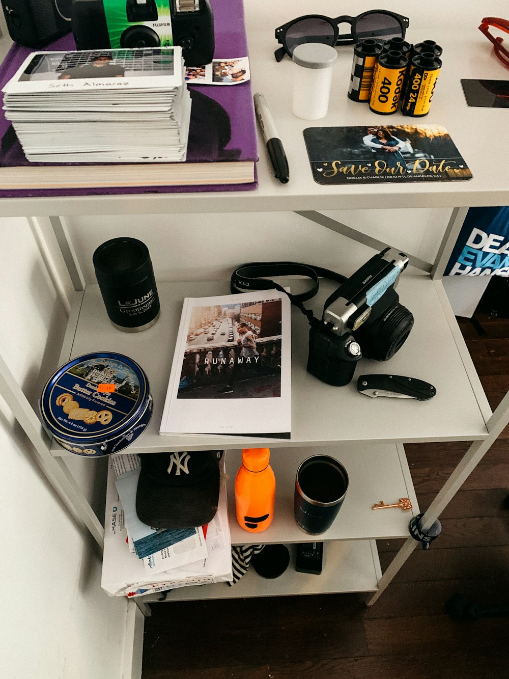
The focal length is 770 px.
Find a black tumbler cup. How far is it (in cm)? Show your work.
Location: (127, 283)
Endpoints: (115, 238), (139, 331)
Size in the image = √((139 − 115)² + (331 − 238)²) = 96 px
Real size ≈ 12.1 cm
Distance from the camera = focal length × real size / size in the image = 770 × 12.1 / 96 = 97.1 cm
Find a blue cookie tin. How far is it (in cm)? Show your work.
Location: (97, 404)
Endpoints: (44, 423), (148, 386)
Size in the image = √((148 − 44)² + (423 − 386)²) = 110 px
Real size ≈ 12.7 cm
Distance from the camera = focal length × real size / size in the image = 770 × 12.7 / 110 = 88.9 cm
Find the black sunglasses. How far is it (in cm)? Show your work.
Location: (331, 30)
Endpoints: (276, 38), (408, 22)
Size in the image = √((408 − 276)² + (38 − 22)²) = 133 px
Real size ≈ 14.0 cm
Distance from the camera = focal length × real size / size in the image = 770 × 14.0 / 133 = 81.1 cm
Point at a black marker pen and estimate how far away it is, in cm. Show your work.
Location: (272, 139)
Endpoints: (256, 92), (286, 183)
Size in the image = √((286 − 256)² + (183 − 92)²) = 96 px
Real size ≈ 8.7 cm
Distance from the camera = focal length × real size / size in the image = 770 × 8.7 / 96 = 69.8 cm
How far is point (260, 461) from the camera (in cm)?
97.0
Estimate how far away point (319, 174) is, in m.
0.69
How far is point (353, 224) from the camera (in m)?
1.08
